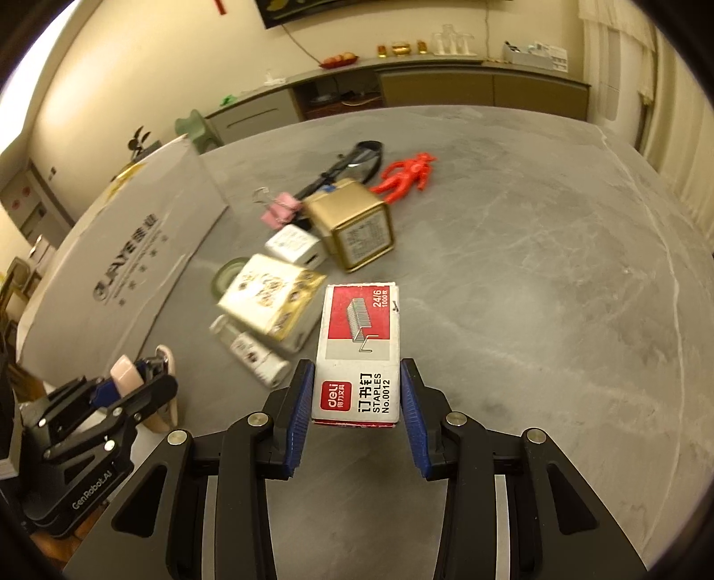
Would the box at (355, 391) go between two walls 8 centimetres apart? Answer yes or no.
Yes
